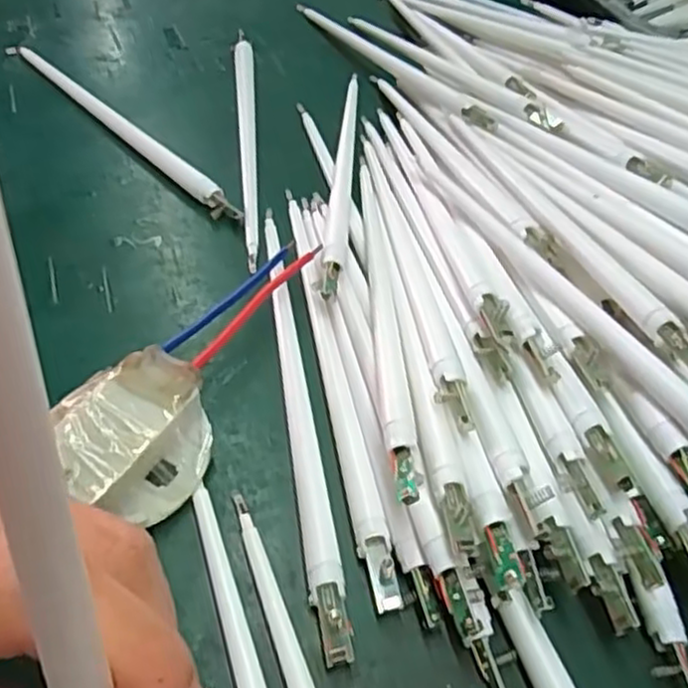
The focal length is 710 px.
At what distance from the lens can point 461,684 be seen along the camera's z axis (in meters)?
0.236

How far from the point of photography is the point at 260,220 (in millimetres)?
347

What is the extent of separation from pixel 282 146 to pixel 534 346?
19.2 cm

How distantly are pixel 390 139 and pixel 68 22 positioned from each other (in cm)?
23.5

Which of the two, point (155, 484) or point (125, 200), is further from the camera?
point (125, 200)

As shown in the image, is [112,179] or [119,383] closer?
[119,383]

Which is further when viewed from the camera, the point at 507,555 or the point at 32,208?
the point at 32,208

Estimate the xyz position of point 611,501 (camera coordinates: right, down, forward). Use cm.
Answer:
(8.9, 5.1, 24.4)

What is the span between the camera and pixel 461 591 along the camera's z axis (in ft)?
0.766

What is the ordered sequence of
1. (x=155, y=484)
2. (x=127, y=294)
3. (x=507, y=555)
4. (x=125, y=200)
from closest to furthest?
(x=507, y=555) → (x=155, y=484) → (x=127, y=294) → (x=125, y=200)

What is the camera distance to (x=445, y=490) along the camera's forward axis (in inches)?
9.42

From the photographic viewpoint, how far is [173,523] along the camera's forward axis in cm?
25.2

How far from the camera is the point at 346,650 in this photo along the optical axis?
22.9cm

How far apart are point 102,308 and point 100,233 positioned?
1.83 inches

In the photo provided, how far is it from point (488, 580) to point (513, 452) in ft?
0.133

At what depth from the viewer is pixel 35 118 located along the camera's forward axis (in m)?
0.387

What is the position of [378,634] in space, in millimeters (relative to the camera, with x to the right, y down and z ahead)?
(11, 92, 241)

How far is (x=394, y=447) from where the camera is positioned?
0.248 m

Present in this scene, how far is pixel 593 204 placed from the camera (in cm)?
30.9

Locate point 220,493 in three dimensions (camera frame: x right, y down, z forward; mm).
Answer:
(-44, 52, 263)

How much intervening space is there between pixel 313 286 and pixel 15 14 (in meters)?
0.311

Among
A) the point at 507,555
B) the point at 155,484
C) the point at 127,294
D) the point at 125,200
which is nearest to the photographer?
the point at 507,555

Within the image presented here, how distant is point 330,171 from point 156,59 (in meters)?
0.161
